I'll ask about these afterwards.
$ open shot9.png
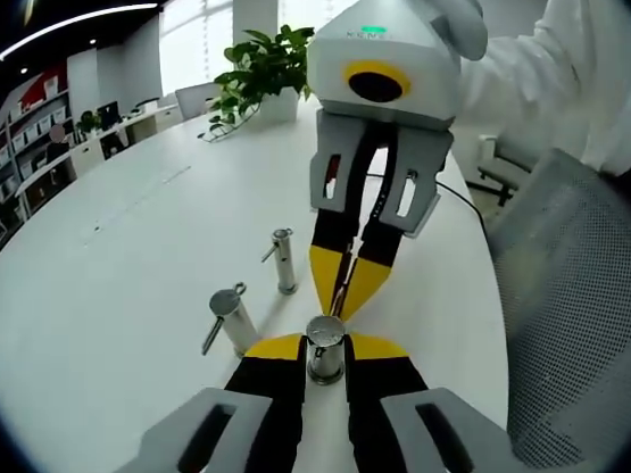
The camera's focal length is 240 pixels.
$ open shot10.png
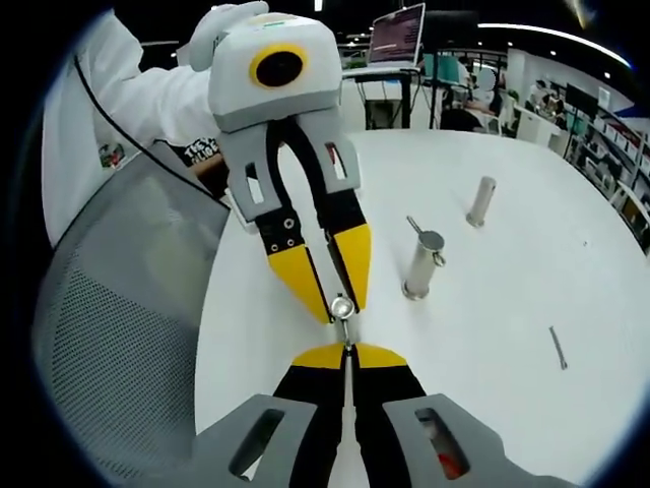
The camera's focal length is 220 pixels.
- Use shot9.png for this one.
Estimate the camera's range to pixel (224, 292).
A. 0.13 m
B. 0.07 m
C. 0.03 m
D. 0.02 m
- A
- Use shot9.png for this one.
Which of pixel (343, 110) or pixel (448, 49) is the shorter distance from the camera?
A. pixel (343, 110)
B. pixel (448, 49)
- B
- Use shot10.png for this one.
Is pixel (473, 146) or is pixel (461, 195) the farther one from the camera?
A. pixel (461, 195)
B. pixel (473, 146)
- B
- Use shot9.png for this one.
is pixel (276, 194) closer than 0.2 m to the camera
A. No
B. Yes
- A
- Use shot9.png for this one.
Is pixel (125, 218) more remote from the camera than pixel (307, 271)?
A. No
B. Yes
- B
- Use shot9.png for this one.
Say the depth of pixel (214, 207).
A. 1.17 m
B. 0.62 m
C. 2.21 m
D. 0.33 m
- D
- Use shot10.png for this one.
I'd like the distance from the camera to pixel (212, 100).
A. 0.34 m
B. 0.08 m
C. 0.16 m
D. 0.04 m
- B
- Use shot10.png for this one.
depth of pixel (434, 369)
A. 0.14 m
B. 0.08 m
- A
